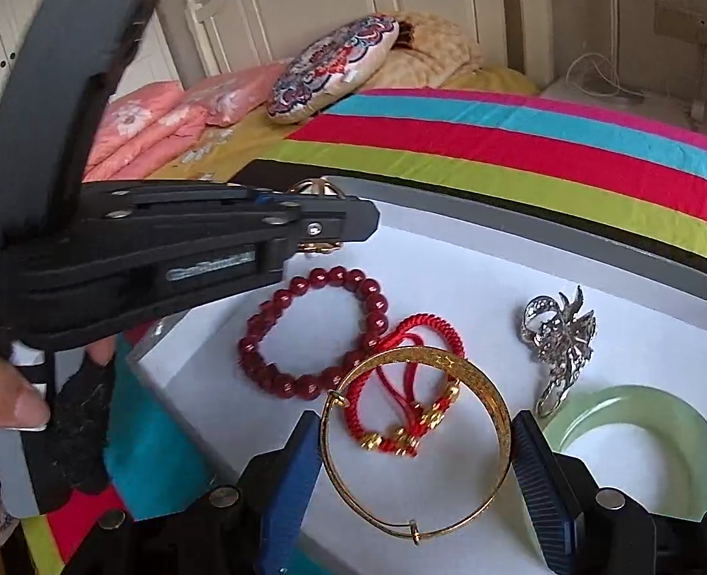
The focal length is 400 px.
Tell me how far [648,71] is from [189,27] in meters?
1.79

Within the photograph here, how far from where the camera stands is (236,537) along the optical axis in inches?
2.52

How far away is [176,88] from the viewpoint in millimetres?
1063

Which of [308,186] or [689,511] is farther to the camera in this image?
[308,186]

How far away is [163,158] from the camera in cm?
105.9

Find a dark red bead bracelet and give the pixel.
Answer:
(309, 340)

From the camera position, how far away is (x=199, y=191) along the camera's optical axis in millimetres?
156

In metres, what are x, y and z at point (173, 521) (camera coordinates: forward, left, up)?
(0.069, 0.041, -0.048)

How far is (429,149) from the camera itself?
1.048ft

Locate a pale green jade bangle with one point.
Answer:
(640,444)

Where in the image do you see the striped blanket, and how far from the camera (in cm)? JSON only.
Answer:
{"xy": [608, 153], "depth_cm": 25.9}

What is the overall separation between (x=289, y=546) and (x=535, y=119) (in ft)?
1.23

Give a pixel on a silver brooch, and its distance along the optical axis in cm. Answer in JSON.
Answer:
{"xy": [563, 340], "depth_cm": 14.3}

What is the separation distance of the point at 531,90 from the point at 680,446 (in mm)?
919

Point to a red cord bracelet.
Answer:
(413, 386)

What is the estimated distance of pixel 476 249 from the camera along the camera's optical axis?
8.20 inches

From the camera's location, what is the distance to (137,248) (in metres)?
0.08

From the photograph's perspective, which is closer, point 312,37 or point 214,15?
point 312,37

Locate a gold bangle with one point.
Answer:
(413, 444)

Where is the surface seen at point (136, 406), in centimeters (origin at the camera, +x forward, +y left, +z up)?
(20.6, 13.1, -6.6)

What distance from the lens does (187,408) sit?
0.19 m

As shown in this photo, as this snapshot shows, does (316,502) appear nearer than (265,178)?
Yes

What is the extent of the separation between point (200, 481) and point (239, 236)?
0.12 metres
